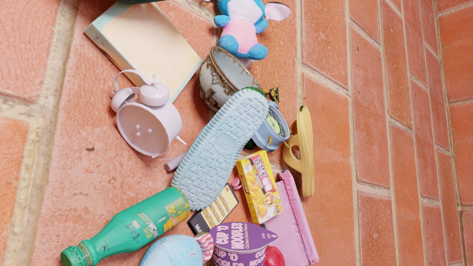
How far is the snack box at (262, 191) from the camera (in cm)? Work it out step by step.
Edge pixels: (250, 154), (268, 220)
Real size across the line of sight ≈ 15.5 cm
Size in the image = sqrt((268 - 250)^2 + (220 - 154)^2) = 68 px
Focal length ≈ 340 px
Distance from the camera = focal length * real size / size in the image = 340 * 15.5 / 68 = 77.5 cm
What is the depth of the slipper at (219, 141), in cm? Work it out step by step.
Edge pixels: (262, 92), (190, 209)
Real size across the line of sight ≈ 26.7 cm
Size in the image = sqrt((262 - 190)^2 + (209 - 92)^2) = 137 px
Distance from the camera = focal length * real size / size in the image = 340 * 26.7 / 137 = 66.3 cm
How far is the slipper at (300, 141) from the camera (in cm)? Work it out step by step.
Edge pixels: (301, 105), (305, 198)
Real size across the line of sight ≈ 24.7 cm
Size in the image = sqrt((305 - 301)^2 + (198 - 105)^2) = 93 px
Distance from the camera = focal length * real size / size in the image = 340 * 24.7 / 93 = 90.3 cm
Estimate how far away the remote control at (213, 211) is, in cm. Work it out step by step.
Edge pixels: (192, 232), (234, 193)
Real size across the line of sight ≈ 12.1 cm
Size in the image = sqrt((234 - 192)^2 + (232 - 193)^2) = 57 px
Distance from the camera = focal length * real size / size in the image = 340 * 12.1 / 57 = 72.2 cm
